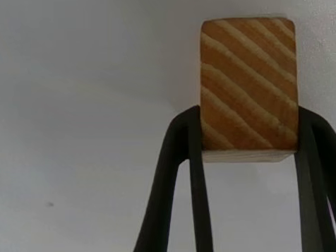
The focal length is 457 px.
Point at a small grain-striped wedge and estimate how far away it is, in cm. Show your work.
Position in the image: (247, 73)
Edges: (199, 90), (297, 89)
Size in the image = sqrt((297 - 199)^2 + (90 - 89)^2) = 98 px
Physical size ≈ 2.3 cm
Distance from the camera = focal length * physical size / size in the image = 457 * 2.3 / 98 = 10.7 cm
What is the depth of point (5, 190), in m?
0.145
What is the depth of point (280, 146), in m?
0.108
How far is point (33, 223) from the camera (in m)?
0.155
